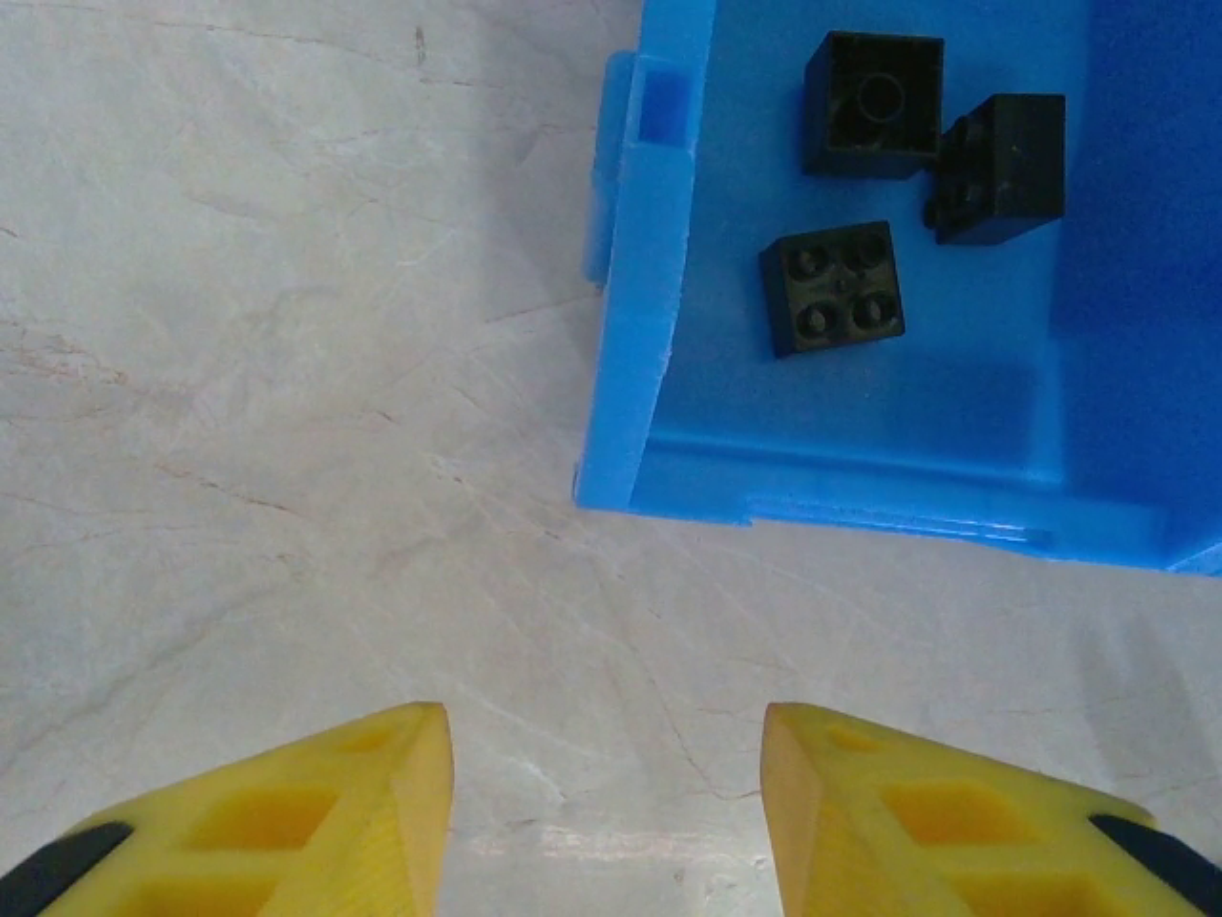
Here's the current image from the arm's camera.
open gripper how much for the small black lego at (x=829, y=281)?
1.4 inches.

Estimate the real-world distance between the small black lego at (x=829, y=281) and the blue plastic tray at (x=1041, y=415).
3.1 inches.

